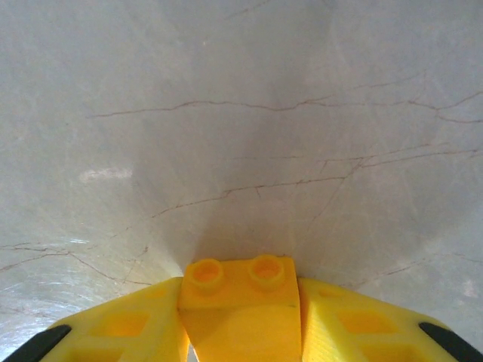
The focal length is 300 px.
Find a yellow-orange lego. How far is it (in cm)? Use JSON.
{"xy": [238, 305], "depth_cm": 7.5}
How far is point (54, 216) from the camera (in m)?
0.080
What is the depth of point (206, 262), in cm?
8.2
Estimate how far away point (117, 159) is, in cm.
7.0
